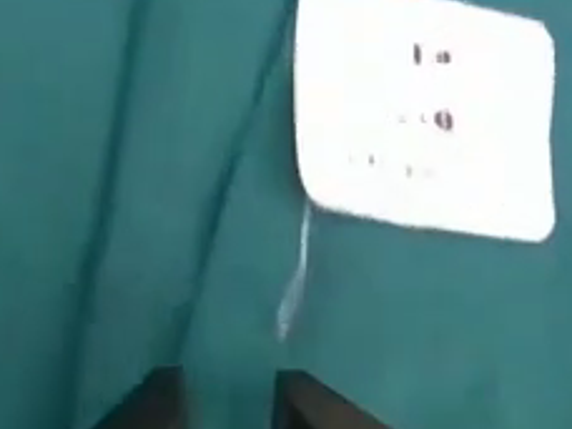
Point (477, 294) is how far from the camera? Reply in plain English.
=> Roughly 5.6 inches.
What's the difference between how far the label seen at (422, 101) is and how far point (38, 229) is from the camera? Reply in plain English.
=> The label seen at (422, 101) is 1.2 inches farther back.
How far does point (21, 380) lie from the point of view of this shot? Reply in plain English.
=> 4.2 inches.
